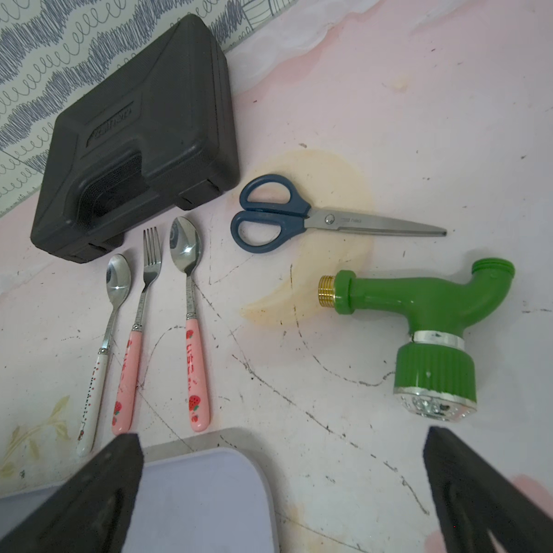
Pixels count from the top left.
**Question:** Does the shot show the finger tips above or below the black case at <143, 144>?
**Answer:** Below

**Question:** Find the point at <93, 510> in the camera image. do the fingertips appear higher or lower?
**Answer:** Higher

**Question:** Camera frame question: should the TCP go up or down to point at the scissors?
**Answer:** Up

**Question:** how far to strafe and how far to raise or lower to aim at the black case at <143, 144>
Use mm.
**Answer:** Left: 126 millimeters, up: 59 millimeters

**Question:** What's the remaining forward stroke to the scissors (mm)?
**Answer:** 183 millimeters

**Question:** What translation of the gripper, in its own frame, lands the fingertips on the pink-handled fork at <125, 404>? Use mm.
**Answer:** Left: 135 millimeters, down: 127 millimeters, forward: 128 millimeters

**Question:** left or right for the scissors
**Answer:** Right

